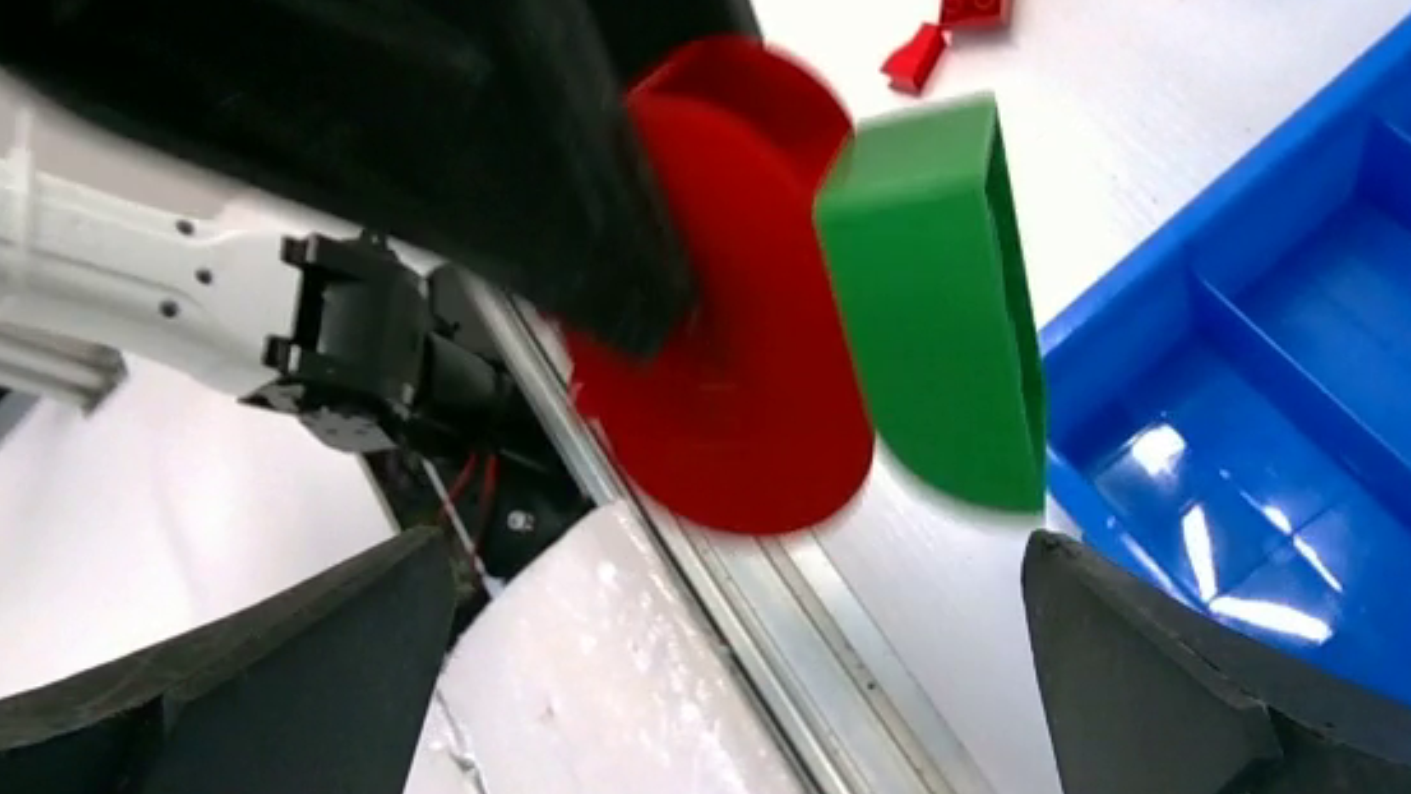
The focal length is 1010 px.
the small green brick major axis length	5 centimetres.
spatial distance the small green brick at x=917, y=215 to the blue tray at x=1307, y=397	31 centimetres.
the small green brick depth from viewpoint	11 centimetres.
